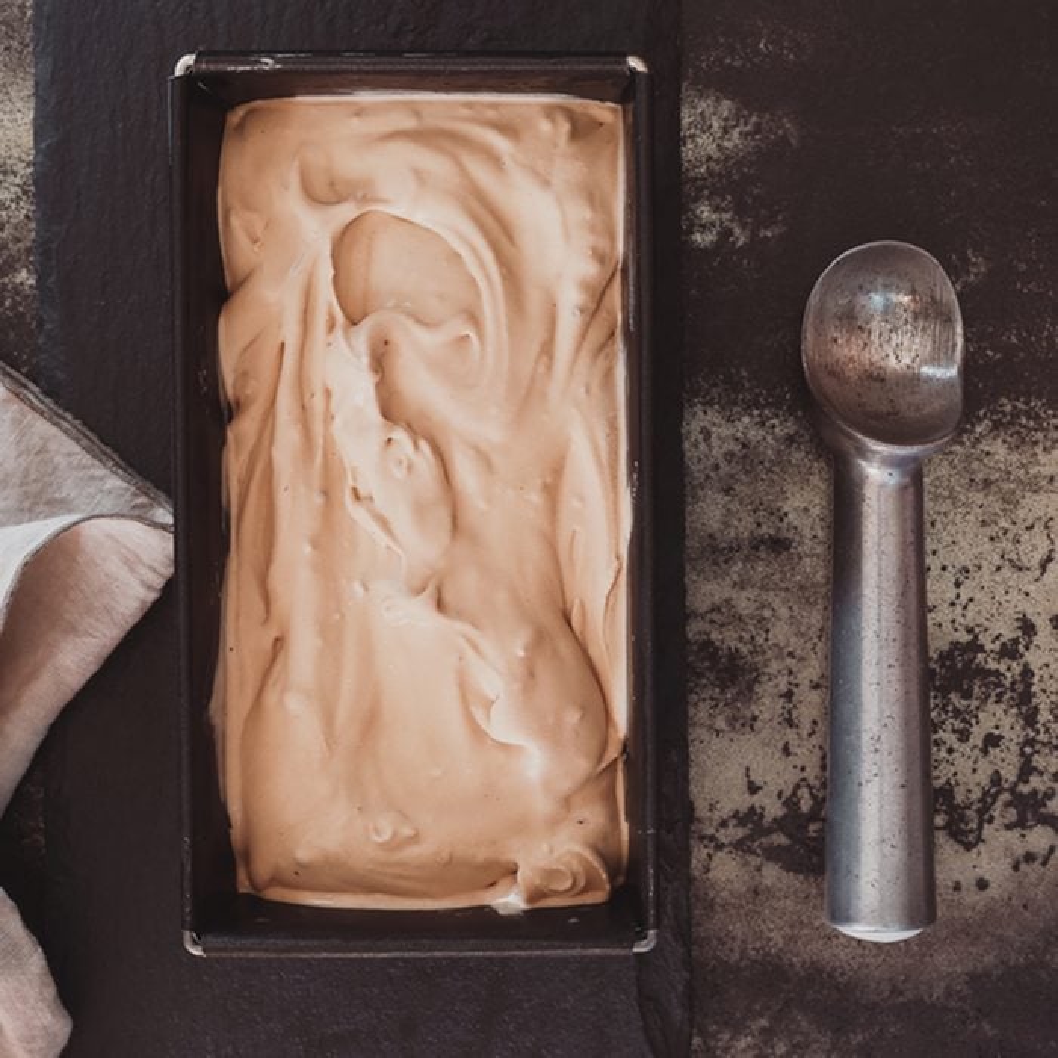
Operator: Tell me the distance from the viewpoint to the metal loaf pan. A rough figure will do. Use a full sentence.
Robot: From the lens, the metal loaf pan is about 49 centimetres away.
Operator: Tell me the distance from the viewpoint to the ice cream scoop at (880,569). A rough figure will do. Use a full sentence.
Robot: From the lens, the ice cream scoop at (880,569) is about 52 centimetres away.
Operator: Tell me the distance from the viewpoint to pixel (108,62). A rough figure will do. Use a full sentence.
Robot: From the lens, pixel (108,62) is about 55 centimetres away.
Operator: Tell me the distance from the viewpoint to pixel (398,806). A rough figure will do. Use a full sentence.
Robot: From the lens, pixel (398,806) is about 49 centimetres away.
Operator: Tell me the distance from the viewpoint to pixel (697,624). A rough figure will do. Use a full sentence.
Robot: From the lens, pixel (697,624) is about 55 centimetres away.
